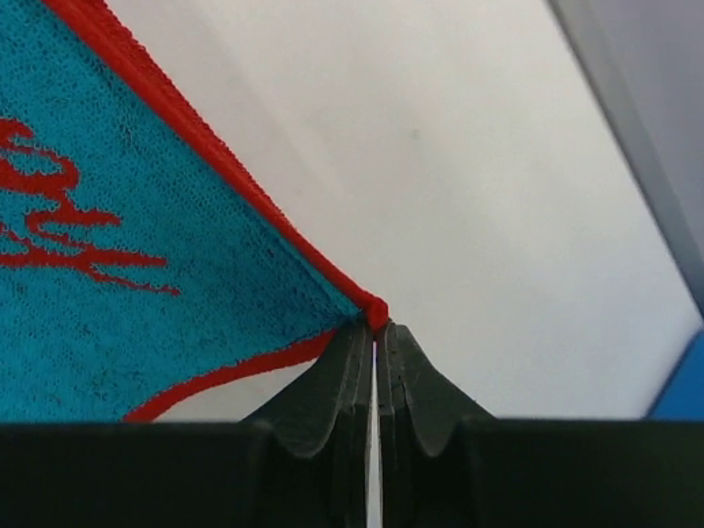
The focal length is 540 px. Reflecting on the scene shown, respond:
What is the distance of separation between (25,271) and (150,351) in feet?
0.128

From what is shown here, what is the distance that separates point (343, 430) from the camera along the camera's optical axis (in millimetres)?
75

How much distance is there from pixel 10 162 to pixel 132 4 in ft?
0.204

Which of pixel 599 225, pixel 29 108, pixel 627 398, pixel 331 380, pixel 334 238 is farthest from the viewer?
pixel 627 398

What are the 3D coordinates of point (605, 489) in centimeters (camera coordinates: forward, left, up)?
(3.0, -1.4, -1.3)

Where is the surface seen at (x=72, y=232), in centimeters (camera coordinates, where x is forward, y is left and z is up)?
(13.9, 7.1, 0.8)

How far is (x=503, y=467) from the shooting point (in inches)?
1.22

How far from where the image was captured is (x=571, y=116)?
10.04 inches

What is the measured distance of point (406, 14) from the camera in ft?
0.666

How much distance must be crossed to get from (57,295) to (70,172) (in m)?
0.036

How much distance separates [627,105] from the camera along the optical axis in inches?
11.29

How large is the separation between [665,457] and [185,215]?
0.127 meters

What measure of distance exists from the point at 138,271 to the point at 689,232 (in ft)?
1.089

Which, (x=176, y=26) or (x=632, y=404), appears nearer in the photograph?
(x=176, y=26)

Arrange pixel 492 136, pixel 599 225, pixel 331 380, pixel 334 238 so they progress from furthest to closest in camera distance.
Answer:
pixel 599 225
pixel 492 136
pixel 334 238
pixel 331 380

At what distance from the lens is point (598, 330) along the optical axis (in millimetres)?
291

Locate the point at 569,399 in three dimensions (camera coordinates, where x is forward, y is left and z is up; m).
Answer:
(0.289, -0.120, -0.074)

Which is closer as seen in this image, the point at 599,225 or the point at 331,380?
the point at 331,380

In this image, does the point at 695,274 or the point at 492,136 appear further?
the point at 695,274

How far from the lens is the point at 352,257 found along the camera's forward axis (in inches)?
8.24

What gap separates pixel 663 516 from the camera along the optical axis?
0.028 metres

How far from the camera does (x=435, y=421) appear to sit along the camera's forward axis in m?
0.077

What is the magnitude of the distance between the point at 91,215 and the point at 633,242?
0.274m
